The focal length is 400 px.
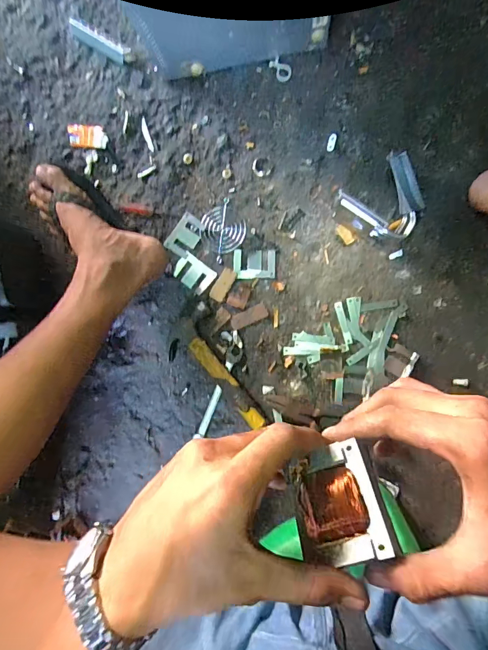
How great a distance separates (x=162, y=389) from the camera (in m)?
0.641

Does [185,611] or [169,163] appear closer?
[185,611]

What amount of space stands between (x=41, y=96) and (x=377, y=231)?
610mm

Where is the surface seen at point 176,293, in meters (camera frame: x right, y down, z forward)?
(-0.109, -0.050, 0.643)

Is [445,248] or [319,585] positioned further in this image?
[445,248]

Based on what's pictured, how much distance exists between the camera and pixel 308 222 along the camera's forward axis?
62.8 centimetres

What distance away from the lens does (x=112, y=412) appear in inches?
25.34

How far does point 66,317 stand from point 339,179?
1.470ft

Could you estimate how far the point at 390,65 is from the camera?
2.057ft

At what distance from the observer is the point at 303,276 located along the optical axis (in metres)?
0.625

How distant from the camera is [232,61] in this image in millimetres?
650

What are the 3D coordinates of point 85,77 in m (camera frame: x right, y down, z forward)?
(-0.271, -0.423, 0.688)

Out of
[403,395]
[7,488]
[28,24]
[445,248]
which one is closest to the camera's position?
[403,395]

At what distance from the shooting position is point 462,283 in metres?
0.602

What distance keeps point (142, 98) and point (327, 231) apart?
381 mm

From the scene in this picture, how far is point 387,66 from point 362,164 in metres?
0.157

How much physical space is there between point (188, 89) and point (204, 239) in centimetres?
25.5

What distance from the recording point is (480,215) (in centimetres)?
60.2

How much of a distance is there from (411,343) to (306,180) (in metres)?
0.300

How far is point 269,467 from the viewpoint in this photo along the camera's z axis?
0.216m

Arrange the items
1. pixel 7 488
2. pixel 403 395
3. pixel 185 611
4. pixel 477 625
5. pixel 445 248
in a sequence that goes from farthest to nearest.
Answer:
pixel 445 248 → pixel 7 488 → pixel 477 625 → pixel 403 395 → pixel 185 611

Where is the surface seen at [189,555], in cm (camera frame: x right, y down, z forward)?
(-2.8, 11.9, 20.8)
